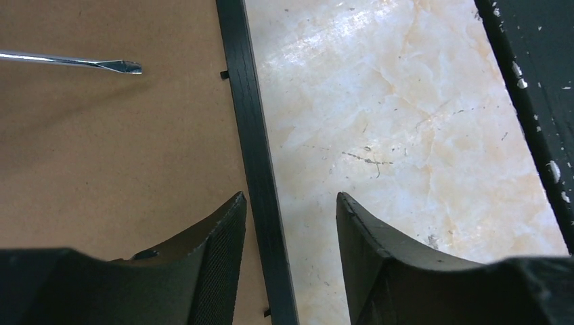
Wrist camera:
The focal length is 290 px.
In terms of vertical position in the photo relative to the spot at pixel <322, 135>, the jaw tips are further down.
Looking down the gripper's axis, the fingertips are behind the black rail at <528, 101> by 2.5 inches.
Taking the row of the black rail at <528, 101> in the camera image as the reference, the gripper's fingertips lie below it.
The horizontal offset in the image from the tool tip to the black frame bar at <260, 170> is 0.7 inches left.
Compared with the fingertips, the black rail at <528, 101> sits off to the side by 5.8 inches right.
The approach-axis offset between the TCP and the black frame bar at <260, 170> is 1.2 inches.
